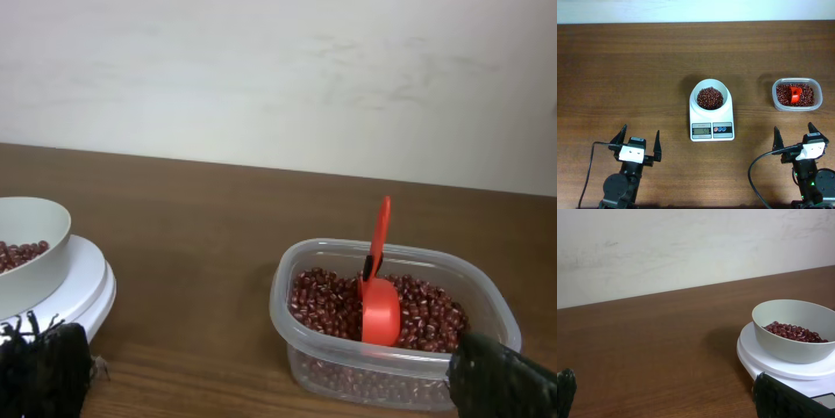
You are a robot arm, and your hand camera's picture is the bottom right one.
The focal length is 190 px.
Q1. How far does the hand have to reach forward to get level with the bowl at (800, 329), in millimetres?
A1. Approx. 187 mm

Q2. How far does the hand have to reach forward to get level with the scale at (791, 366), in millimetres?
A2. Approx. 131 mm

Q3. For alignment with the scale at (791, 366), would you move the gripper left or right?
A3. Right

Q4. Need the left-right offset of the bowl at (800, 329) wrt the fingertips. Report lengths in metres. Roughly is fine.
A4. 0.21 m to the right

